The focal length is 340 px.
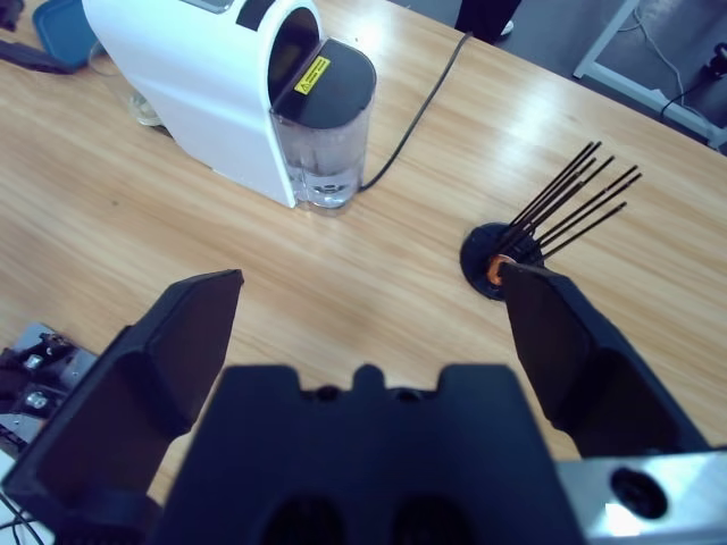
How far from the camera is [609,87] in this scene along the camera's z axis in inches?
61.23

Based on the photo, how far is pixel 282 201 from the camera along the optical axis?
17.37 inches

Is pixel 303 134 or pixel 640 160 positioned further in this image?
pixel 640 160

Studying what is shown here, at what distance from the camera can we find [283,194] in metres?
0.423

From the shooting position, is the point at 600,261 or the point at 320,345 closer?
the point at 320,345

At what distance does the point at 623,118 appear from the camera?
536 mm

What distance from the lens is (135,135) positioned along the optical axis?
0.467m

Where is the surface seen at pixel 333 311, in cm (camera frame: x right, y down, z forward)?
(-4.8, 3.0, 42.0)

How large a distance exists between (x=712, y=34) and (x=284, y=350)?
2.890 meters

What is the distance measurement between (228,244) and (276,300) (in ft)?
0.322

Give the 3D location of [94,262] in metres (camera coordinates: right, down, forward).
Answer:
(-0.344, -0.031, 0.415)

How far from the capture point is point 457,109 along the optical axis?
51.8 centimetres

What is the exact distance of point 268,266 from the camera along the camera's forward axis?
430 mm

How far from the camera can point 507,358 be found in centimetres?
42.0

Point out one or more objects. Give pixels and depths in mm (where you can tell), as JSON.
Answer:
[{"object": "black capsule rack", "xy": [511, 257]}, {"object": "white coffee machine", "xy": [210, 78], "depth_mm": 290}, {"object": "black cable", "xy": [429, 98]}]

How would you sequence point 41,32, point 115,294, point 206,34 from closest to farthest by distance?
point 206,34, point 115,294, point 41,32

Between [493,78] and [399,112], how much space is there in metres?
0.172

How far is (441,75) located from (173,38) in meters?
0.400
